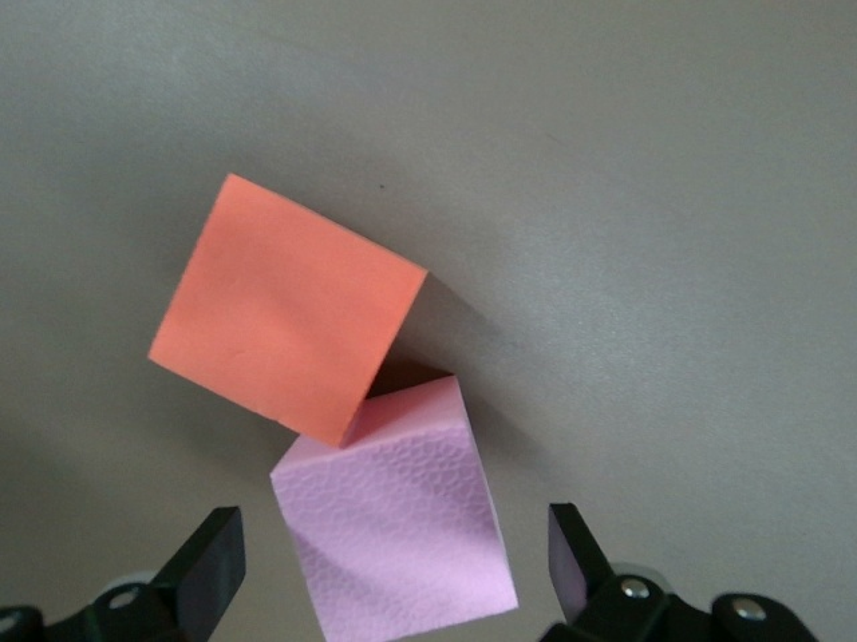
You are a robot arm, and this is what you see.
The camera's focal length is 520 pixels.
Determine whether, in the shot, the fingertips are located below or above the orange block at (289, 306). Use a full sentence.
The fingertips appear below the orange block at (289, 306) in the shot.
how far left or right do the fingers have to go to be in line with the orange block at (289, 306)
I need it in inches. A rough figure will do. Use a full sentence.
Measured left/right from the fingertips, the orange block at (289, 306) sits 1 inch to the left.
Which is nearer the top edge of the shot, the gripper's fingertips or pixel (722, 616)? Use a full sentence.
The gripper's fingertips are nearer the top of the shot than pixel (722, 616).
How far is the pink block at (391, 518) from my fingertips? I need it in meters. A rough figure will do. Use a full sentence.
Right now, the pink block at (391, 518) is 0.02 meters from the gripper tips.
